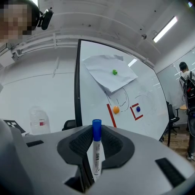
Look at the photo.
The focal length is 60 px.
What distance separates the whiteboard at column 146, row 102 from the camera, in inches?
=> Looks like 12.8 in.
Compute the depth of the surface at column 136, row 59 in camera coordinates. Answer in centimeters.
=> It's roughly 51.5 cm from the lens.
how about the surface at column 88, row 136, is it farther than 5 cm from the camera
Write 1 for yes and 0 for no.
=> 1
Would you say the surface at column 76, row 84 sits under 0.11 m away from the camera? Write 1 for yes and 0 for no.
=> 0
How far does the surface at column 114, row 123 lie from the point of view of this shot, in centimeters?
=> I'd estimate 21.2 cm.
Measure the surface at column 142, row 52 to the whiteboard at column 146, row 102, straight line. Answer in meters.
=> About 3.319 m.
